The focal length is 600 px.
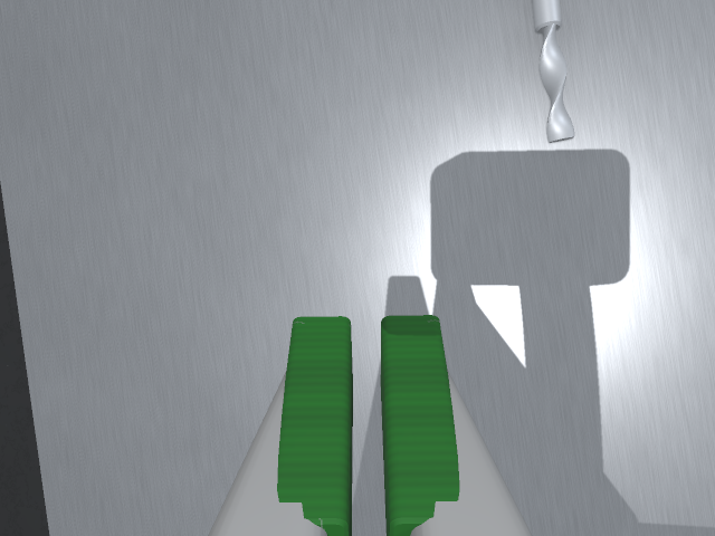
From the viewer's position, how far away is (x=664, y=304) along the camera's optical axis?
0.210 m

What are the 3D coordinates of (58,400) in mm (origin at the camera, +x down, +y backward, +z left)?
(61, -276, 137)

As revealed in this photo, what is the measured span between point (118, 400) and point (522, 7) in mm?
232

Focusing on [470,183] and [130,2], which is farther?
[130,2]

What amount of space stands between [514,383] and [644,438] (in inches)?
1.87

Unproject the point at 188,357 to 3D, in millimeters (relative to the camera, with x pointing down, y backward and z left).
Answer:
(39, -258, 73)

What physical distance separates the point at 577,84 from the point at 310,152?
0.103 meters

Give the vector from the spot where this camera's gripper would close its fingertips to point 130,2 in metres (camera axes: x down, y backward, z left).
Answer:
(-0.131, -0.155, 0.101)

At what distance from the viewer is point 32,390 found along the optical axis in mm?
279

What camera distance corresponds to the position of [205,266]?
25.5cm

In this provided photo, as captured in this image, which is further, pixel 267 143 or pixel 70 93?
pixel 70 93

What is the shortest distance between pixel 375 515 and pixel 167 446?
0.095 metres

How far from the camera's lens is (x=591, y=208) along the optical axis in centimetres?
21.5

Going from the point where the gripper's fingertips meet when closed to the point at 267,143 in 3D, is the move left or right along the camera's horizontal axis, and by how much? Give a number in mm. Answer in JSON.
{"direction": "left", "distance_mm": 38}

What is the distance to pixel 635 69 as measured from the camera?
0.210 meters

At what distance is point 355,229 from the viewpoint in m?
0.238

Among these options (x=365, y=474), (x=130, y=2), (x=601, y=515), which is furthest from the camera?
(x=130, y=2)

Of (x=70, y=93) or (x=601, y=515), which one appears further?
(x=70, y=93)

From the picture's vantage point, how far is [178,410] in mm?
260

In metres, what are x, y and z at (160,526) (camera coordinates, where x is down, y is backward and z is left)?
(0.113, -0.263, 0.086)

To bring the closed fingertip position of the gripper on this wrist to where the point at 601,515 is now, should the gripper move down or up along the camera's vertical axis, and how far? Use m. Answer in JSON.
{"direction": "down", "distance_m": 0.074}

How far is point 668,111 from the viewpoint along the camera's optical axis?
0.208 metres

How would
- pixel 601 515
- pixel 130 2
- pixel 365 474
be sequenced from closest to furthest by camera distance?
pixel 601 515
pixel 365 474
pixel 130 2

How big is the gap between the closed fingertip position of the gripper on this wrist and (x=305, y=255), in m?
0.140

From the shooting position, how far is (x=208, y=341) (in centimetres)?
25.5

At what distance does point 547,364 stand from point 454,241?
5.7 centimetres

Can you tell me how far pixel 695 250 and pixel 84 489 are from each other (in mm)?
271
